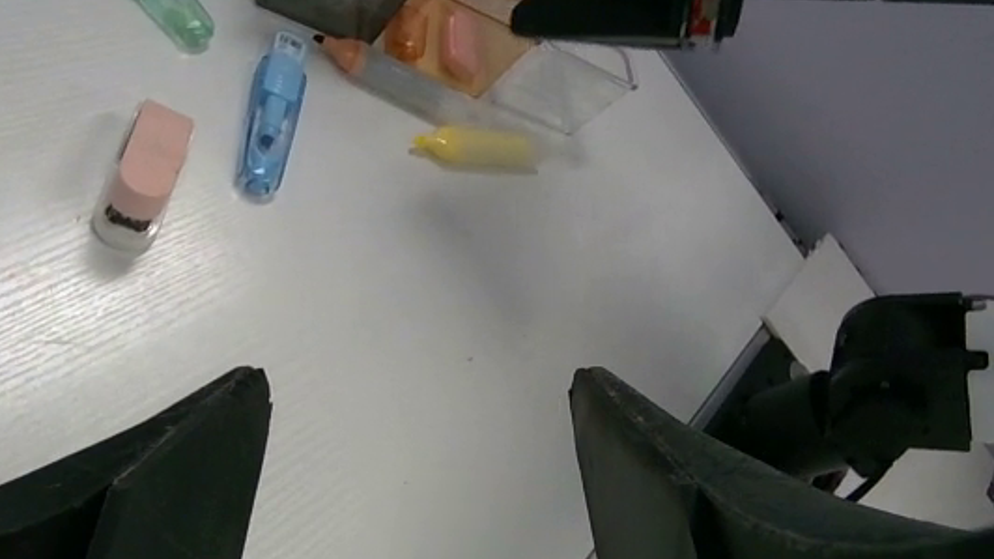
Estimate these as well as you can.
Q1. Range to the blue highlighter?
A1. 37.8 centimeters.

Q2. How far is the blue highlighter displaced sideways from the gripper fingers?
A2. Left 7.9 centimeters.

